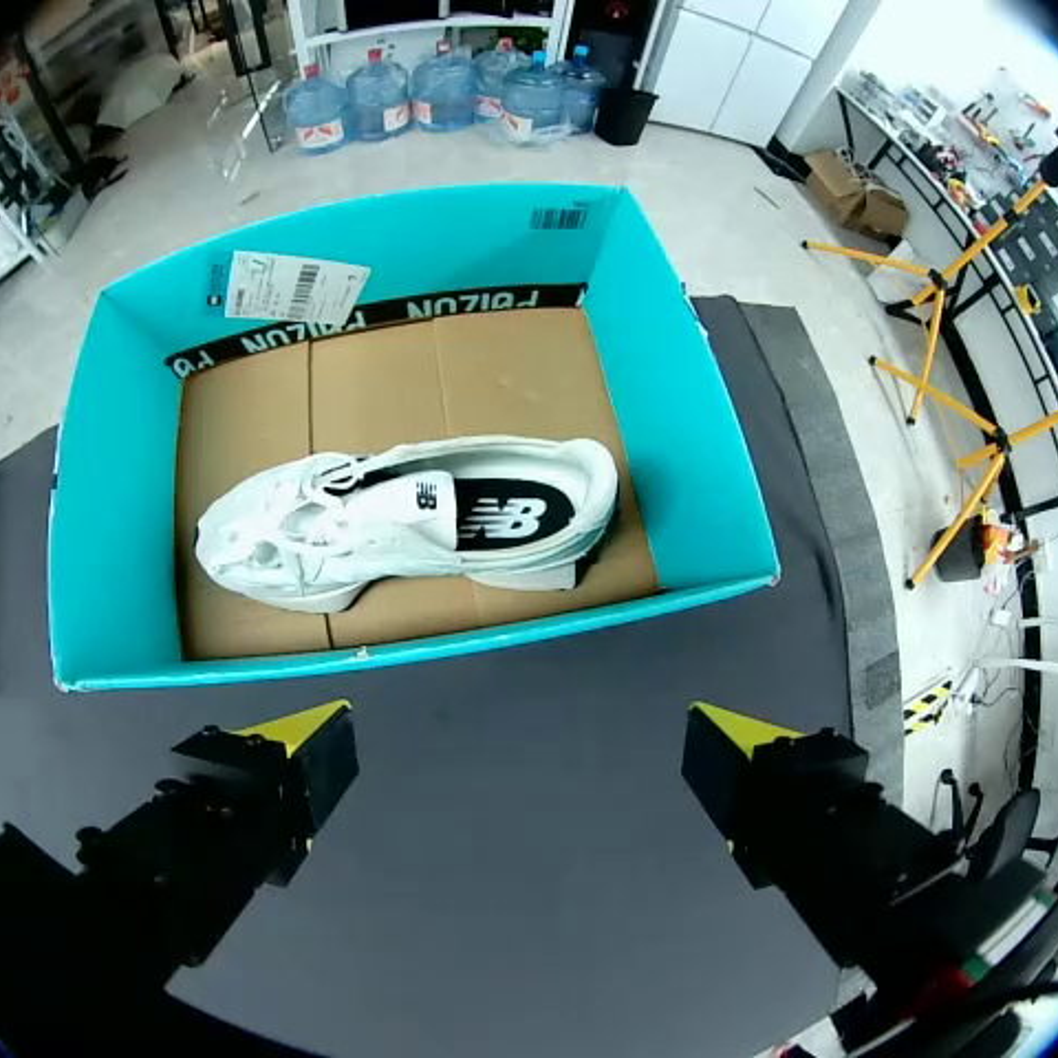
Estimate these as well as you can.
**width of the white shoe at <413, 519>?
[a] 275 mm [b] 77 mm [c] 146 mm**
b

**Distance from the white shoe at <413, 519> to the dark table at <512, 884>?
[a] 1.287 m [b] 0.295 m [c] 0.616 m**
b

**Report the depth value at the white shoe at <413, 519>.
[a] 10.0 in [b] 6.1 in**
a

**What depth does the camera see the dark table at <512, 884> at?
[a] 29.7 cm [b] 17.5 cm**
a

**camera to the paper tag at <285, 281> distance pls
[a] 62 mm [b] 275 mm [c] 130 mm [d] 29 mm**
b

